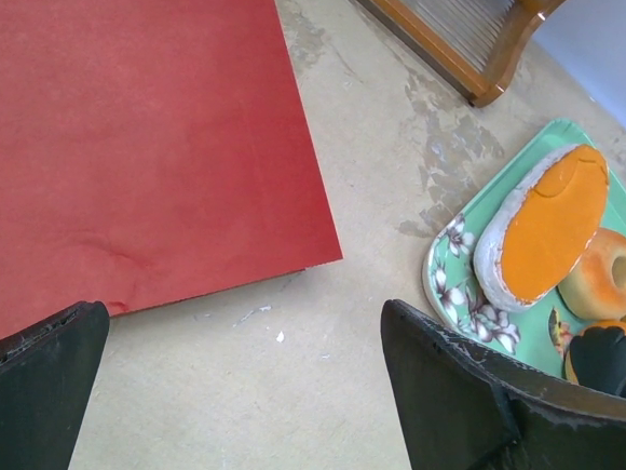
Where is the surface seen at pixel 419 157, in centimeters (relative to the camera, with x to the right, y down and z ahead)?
(9.3, -6.9, 42.6)

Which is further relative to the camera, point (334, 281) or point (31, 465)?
point (334, 281)

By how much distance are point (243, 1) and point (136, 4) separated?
0.069m

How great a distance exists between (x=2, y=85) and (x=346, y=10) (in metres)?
0.313

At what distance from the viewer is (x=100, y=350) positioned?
0.453ft

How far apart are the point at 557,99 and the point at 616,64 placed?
93mm

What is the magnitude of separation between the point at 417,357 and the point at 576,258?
35.0cm

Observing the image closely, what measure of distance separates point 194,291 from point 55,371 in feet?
0.478

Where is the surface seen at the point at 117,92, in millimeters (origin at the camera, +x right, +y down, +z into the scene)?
(-110, -80, 251)

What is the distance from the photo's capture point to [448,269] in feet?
1.314

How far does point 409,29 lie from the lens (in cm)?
44.0

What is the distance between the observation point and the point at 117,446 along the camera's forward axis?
24.8cm

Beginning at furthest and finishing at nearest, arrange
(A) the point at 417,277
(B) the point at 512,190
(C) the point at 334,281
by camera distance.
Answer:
(B) the point at 512,190 → (A) the point at 417,277 → (C) the point at 334,281

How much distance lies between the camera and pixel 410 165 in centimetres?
41.8

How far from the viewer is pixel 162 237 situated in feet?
0.820

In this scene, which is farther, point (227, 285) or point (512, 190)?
point (512, 190)

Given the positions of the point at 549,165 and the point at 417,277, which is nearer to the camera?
the point at 417,277

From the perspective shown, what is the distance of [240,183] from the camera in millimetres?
276

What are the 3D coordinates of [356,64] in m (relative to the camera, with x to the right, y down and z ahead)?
(0.038, -0.152, 0.420)

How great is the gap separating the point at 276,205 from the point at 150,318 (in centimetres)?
10.3

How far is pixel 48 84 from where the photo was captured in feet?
0.765

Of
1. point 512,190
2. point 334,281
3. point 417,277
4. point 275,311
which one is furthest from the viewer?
point 512,190

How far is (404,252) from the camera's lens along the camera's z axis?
1.272 ft
